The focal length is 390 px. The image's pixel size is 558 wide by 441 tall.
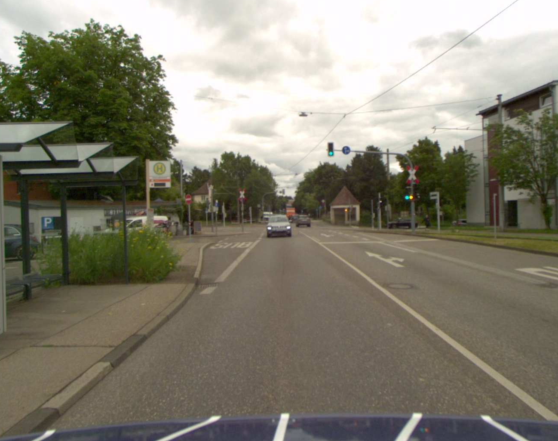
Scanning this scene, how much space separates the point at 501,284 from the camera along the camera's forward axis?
9061 millimetres

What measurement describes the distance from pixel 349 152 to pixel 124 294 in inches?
818

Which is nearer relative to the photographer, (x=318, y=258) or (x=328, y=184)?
(x=318, y=258)

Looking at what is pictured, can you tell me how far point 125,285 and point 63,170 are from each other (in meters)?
3.83

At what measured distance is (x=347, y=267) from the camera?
39.9ft

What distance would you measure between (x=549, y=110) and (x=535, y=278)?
24502 millimetres

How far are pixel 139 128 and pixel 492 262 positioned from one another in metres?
25.4

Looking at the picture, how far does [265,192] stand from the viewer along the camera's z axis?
240 ft

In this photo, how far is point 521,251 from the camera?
46.6 ft

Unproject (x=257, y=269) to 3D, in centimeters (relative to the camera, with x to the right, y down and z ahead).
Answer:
(-68, 160, 1270)

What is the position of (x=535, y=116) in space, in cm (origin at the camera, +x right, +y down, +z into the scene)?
(2028, -823, 3056)

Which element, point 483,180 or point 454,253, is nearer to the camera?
point 454,253

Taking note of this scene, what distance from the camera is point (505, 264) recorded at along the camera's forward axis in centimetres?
1197

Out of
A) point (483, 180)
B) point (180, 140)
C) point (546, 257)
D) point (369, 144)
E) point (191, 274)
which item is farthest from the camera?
point (369, 144)

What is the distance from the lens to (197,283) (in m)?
10.2

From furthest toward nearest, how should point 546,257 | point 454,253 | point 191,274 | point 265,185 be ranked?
point 265,185, point 454,253, point 546,257, point 191,274

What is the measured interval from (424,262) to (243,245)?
1194 centimetres

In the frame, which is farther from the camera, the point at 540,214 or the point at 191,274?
the point at 540,214

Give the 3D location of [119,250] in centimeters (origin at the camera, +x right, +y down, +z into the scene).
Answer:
(-362, 67, 893)

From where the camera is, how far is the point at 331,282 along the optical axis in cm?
969

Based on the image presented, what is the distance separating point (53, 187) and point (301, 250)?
12552 millimetres

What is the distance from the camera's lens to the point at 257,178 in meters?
71.4

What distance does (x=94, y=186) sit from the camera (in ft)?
23.8
